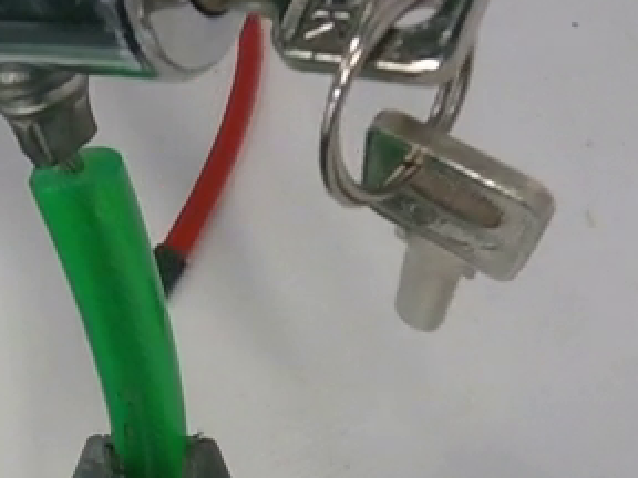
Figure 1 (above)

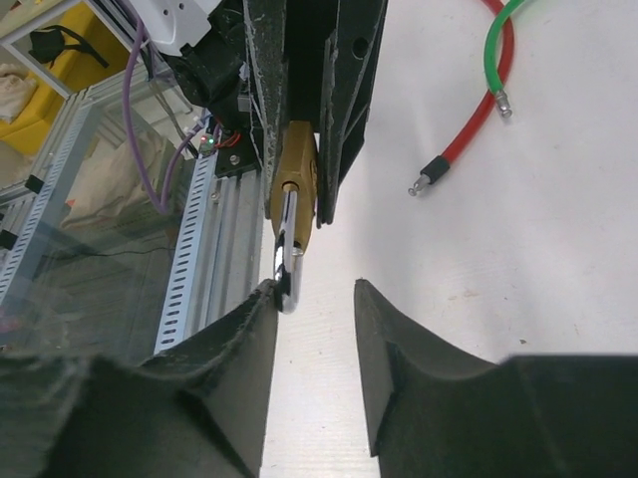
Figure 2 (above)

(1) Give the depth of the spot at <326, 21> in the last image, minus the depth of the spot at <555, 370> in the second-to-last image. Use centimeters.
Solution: -16.1 centimetres
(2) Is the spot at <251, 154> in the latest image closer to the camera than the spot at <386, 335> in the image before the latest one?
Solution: no
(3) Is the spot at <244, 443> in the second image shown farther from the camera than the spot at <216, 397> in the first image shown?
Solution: no
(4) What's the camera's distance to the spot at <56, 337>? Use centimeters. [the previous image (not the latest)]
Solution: 41.7 centimetres
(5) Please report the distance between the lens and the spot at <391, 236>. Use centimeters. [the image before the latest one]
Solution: 40.7 centimetres
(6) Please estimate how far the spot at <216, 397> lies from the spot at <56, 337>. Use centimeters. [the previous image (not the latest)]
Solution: 9.8 centimetres
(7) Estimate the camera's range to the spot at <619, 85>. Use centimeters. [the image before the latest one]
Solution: 43.0 centimetres
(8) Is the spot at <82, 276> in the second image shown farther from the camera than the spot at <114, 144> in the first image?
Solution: yes
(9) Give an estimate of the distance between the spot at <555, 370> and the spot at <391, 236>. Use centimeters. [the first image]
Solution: 9.8 centimetres
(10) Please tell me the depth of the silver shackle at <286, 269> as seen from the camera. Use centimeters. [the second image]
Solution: 13.5 centimetres
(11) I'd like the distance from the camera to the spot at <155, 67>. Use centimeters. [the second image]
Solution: 76.9 centimetres
